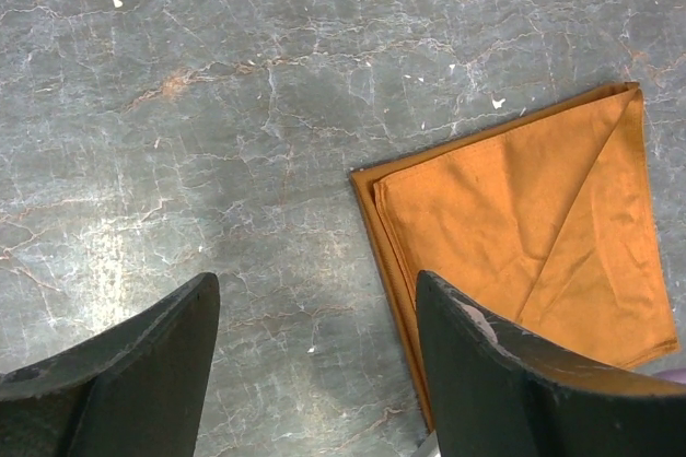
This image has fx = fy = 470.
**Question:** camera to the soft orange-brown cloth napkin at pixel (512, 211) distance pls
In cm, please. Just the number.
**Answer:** 36.0

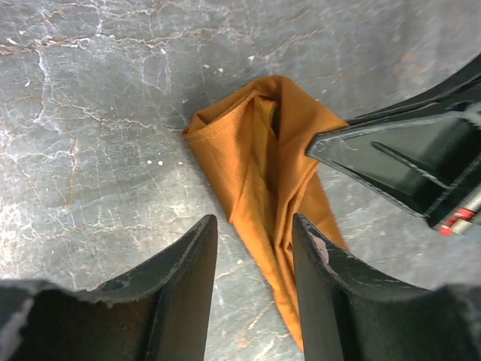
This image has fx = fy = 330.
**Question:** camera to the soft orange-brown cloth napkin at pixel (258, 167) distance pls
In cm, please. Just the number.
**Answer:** 24.6

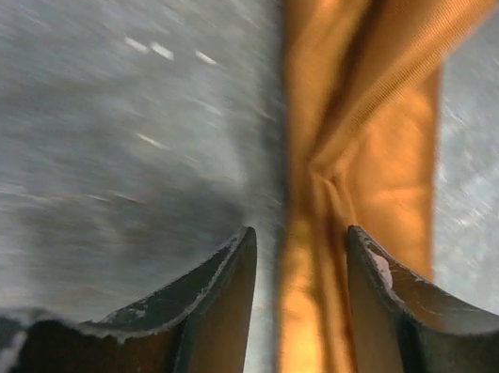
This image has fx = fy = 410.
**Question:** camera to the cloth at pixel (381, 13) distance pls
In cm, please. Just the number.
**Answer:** 14.5

